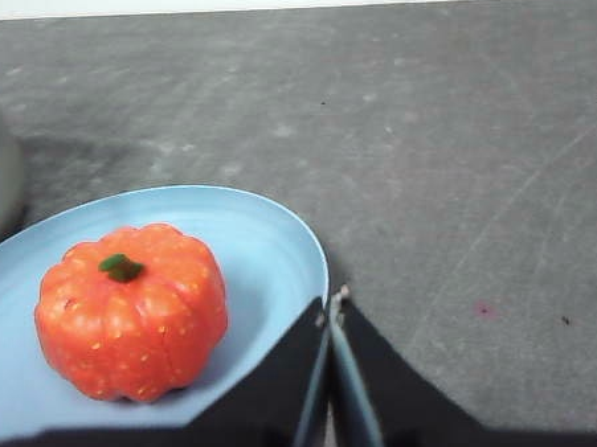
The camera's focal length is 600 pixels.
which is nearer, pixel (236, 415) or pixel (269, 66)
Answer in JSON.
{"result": "pixel (236, 415)"}
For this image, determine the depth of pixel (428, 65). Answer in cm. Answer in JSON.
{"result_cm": 54.3}
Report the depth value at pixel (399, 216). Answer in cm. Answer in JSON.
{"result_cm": 36.2}
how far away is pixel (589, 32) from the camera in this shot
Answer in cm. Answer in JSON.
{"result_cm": 55.8}
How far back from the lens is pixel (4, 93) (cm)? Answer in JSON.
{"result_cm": 61.9}
